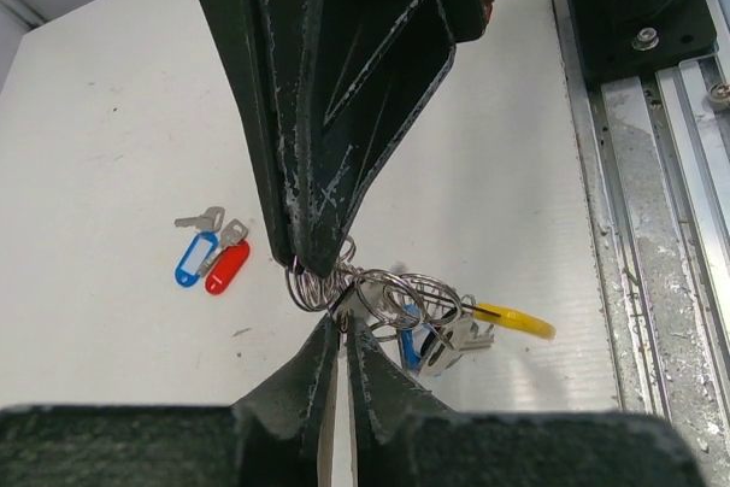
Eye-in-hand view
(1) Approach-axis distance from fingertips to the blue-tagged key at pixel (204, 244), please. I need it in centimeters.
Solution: 17.7 centimeters ahead.
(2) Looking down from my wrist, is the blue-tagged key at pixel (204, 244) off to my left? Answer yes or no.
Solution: Yes.
